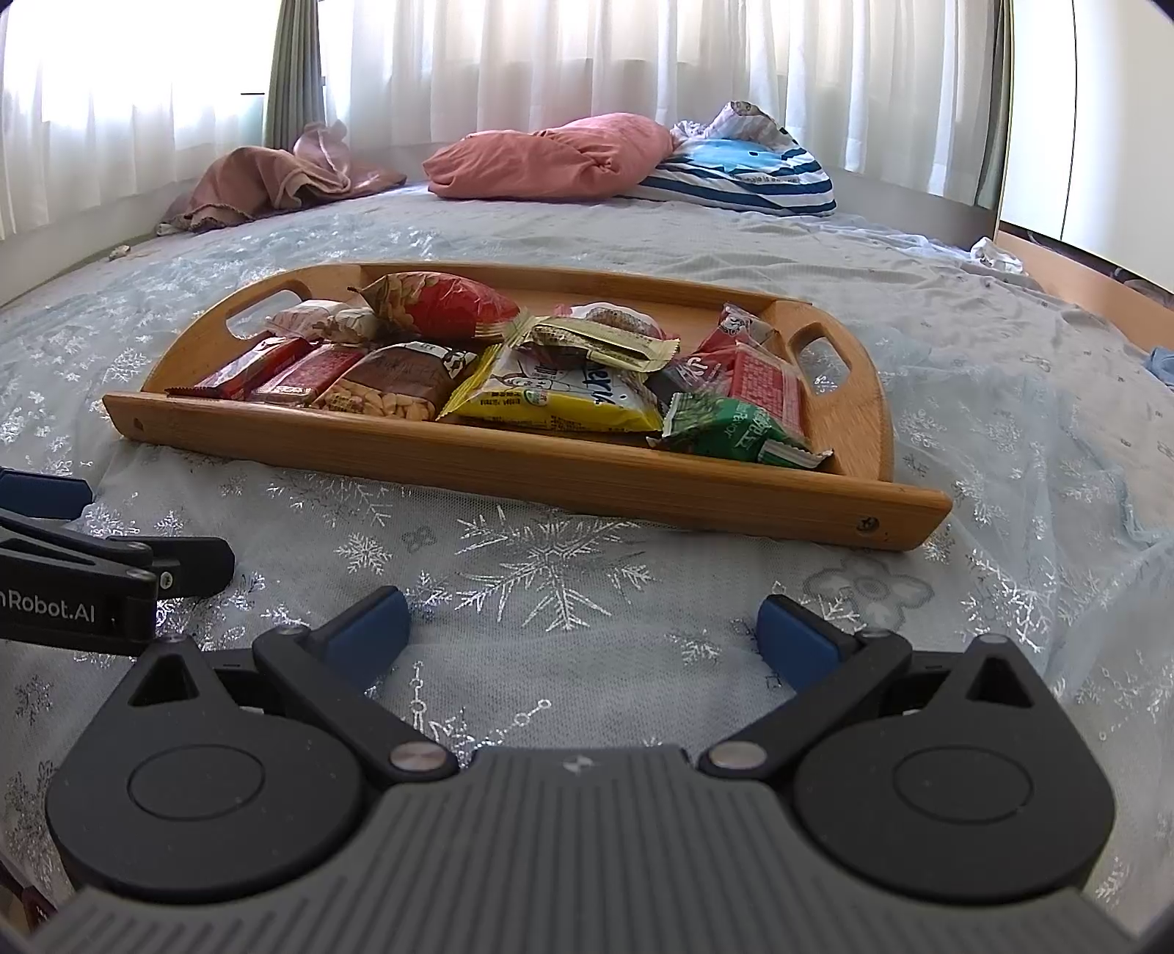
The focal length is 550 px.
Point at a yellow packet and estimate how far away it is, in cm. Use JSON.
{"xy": [515, 385], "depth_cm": 21.6}
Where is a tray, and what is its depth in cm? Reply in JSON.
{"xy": [853, 505], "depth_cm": 16.5}
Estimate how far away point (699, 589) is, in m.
0.16
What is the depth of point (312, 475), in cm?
19.2
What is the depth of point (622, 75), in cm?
134.5
